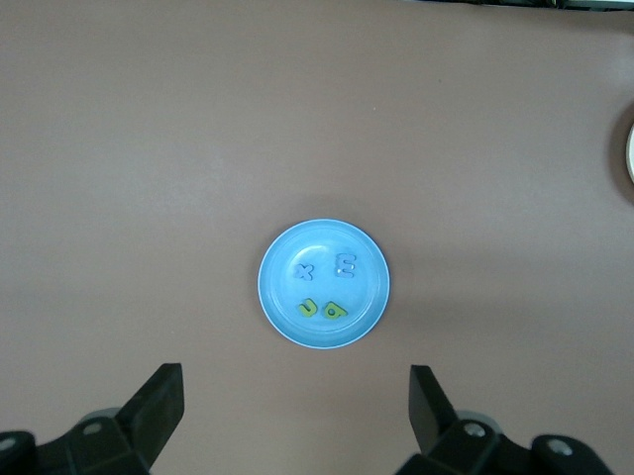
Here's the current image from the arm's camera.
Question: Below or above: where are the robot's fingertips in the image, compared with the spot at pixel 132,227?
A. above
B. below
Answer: B. below

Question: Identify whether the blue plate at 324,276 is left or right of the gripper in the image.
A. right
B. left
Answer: A. right

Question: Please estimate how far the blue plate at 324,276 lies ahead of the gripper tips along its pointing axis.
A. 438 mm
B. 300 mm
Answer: A. 438 mm

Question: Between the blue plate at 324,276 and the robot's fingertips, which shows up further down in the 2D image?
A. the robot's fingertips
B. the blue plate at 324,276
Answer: A. the robot's fingertips

